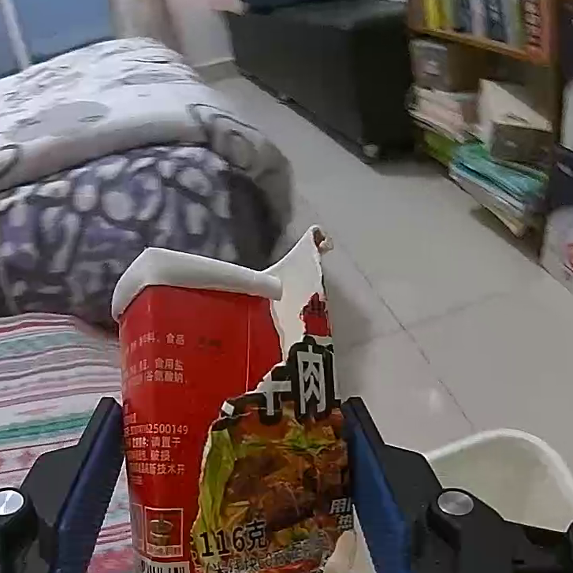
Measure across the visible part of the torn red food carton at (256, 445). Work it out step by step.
Actual size ≈ 4.8 cm
Edges: (125, 455), (344, 439)
Size in pixels = √((344 − 125)² + (455 − 439)²) = 220 px
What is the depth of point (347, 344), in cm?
73.5
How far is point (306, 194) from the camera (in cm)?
115.3
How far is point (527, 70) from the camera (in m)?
0.75
